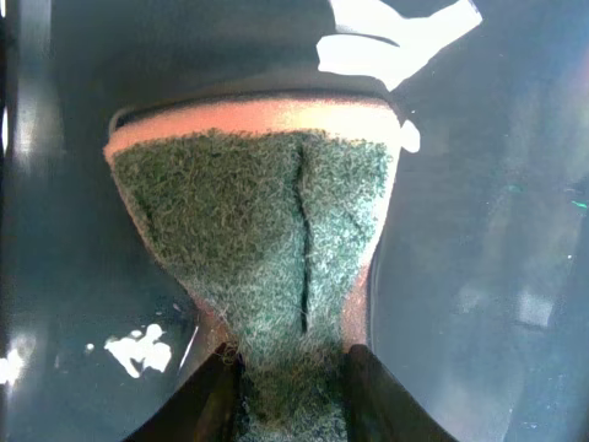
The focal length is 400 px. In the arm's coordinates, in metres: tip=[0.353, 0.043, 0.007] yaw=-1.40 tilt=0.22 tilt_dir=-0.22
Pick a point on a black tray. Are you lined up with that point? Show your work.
Black tray: pixel (513, 247)
Going straight down, the gripper lands at: (290, 363)
Offset right in the image ≈ 0.060 m
Offset up in the image ≈ 0.024 m
Image right, in the arm's axes = (cos(yaw), sin(yaw)) = (cos(-1.40), sin(-1.40)) = (0.170, -0.985)
Image up, in the arm's axes = (-sin(yaw), cos(yaw)) = (0.985, 0.170)
Move = offset right · image right + offset up · image up = 0.060 · (0.170, -0.985) + 0.024 · (0.985, 0.170) = (0.034, -0.055) m
Target = tip + move = (0.353, 0.043) + (0.034, -0.055) = (0.387, -0.012) m
Length of the move = √(0.034² + (-0.055)²) = 0.065 m
Lined up (within 0.02 m)? 0.065 ≥ 0.02, so no
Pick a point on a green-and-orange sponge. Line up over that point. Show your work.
Green-and-orange sponge: pixel (255, 209)
Going straight down, the gripper lands at: (290, 363)
Offset right in the image ≈ -0.007 m
Offset up in the image ≈ 0.041 m
Image right, in the arm's axes = (cos(yaw), sin(yaw)) = (cos(-1.40), sin(-1.40)) = (0.170, -0.985)
Image up, in the arm's axes = (-sin(yaw), cos(yaw)) = (0.985, 0.170)
Move = offset right · image right + offset up · image up = -0.007 · (0.170, -0.985) + 0.041 · (0.985, 0.170) = (0.039, 0.014) m
Target = tip + move = (0.353, 0.043) + (0.039, 0.014) = (0.392, 0.057) m
Length of the move = √(0.039² + 0.014²) = 0.041 m
Lined up to begin with (within 0.02 m)? 0.041 ≥ 0.02, so no
